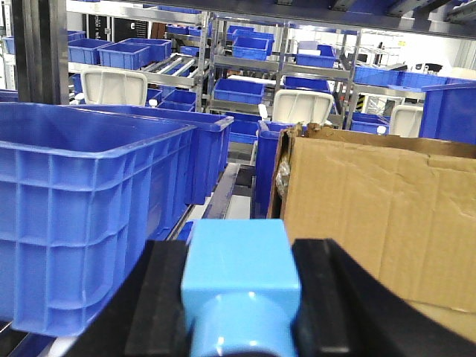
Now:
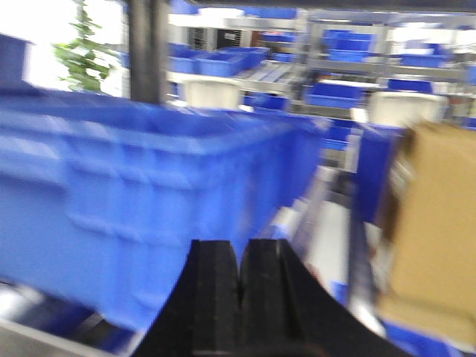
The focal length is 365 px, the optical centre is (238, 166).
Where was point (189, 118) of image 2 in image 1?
[91, 117]
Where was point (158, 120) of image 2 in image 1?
[55, 119]
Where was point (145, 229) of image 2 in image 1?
[48, 234]
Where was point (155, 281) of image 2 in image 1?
[60, 283]
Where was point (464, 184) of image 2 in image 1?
[328, 177]
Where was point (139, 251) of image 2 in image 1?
[42, 256]
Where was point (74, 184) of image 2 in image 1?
out of view
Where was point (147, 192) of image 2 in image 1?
[49, 199]
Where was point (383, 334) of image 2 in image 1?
hidden
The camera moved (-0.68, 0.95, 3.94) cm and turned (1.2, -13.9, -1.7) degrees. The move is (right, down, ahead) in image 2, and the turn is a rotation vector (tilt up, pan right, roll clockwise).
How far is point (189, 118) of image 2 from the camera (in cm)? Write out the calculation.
Match in image 1: (91, 117)
Lens distortion: small
With the camera's turn undone = (91, 117) rotated by (-1.2, 13.9, 1.7) degrees = (188, 125)
Disparity in y = 125 − 118 = 7 px, too small to triangulate
Depth ≈ 71.3 cm
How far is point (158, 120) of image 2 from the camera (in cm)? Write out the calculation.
Match in image 1: (55, 119)
Lens distortion: small
With the camera's turn undone = (55, 119) rotated by (-1.2, 13.9, 1.7) degrees = (157, 127)
Disparity in y = 127 − 120 = 7 px, too small to triangulate
Depth ≈ 73.5 cm
